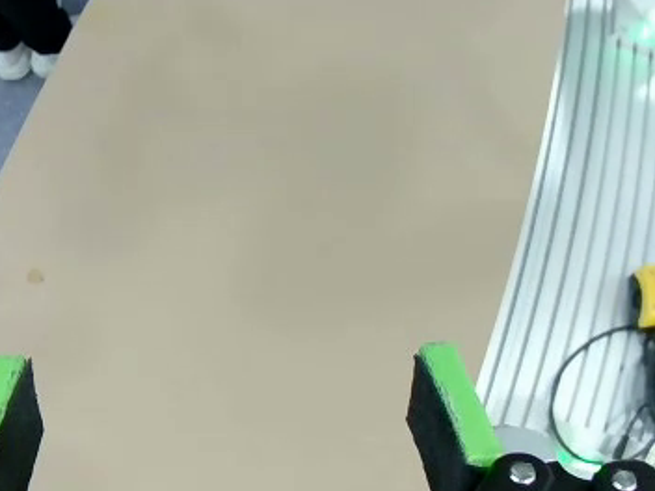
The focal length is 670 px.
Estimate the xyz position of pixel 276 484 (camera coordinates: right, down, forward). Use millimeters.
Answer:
(-47, 251, 678)

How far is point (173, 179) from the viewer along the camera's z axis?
74.9 centimetres

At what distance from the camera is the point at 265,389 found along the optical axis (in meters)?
0.70

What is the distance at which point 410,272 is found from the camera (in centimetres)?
73.6

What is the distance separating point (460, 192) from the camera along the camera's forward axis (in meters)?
0.76

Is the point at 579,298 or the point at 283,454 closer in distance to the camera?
the point at 283,454

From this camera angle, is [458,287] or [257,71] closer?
[458,287]

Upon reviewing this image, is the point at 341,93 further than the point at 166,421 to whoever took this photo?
Yes

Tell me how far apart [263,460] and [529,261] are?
0.44 m

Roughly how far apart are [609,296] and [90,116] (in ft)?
2.37

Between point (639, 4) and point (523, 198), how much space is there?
1.572 ft

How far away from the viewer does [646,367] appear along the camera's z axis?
847mm

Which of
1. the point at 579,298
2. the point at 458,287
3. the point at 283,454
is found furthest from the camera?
the point at 579,298

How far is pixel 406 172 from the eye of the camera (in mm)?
763

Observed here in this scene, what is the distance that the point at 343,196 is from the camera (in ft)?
2.47

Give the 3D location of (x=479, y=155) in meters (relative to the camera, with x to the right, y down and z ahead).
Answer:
(0.179, -0.102, 0.773)

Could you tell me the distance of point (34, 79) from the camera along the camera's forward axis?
5.719ft

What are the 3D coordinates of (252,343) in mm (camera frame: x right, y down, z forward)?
(-78, 104, 711)

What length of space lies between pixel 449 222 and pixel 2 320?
51.6cm

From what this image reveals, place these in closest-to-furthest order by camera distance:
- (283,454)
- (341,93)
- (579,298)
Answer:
1. (283,454)
2. (341,93)
3. (579,298)

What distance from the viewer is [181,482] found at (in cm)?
67.3

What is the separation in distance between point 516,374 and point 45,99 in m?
0.69

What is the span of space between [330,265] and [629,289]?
0.45 metres
